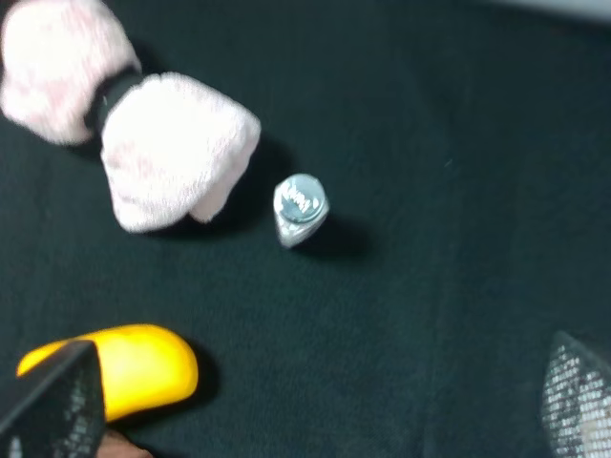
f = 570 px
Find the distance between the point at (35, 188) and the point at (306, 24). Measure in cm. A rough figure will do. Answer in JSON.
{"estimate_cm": 26}
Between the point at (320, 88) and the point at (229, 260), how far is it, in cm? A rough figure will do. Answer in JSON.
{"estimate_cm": 16}
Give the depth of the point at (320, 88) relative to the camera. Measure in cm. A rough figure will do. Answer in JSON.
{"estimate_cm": 48}
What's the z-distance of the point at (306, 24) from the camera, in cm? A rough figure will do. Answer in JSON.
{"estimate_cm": 49}
